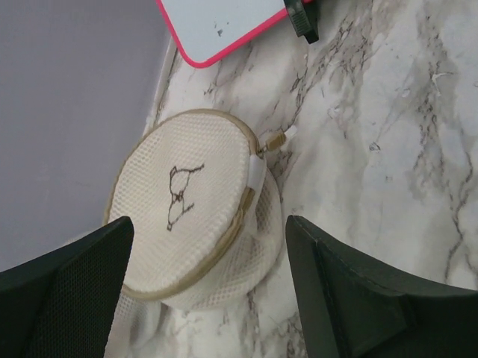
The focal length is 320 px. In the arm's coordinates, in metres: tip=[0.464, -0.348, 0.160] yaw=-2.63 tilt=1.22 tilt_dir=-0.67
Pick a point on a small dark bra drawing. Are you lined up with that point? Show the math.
Small dark bra drawing: at (181, 208)
Where the gripper would land if lowered straight down: (342, 229)
Gap right in the picture: about -0.087 m
Gap up in the picture: about 0.017 m
Picture right, in the arm's axes = (cos(yaw), sin(yaw)) = (cos(-2.63), sin(-2.63)) = (-0.872, -0.490)
Picture up, in the arm's axes = (-sin(yaw), cos(yaw)) = (0.490, -0.872)
Move = gap right * picture right + gap up * picture up = -0.087 * (-0.872, -0.490) + 0.017 * (0.490, -0.872) = (0.084, 0.028) m
New position = tip + move = (0.464, -0.348) + (0.084, 0.028) = (0.548, -0.320) m
Length of the move = sqrt(0.084^2 + 0.028^2) = 0.089 m
Lined up (within 0.02 m)? 0.089 >= 0.02, so no
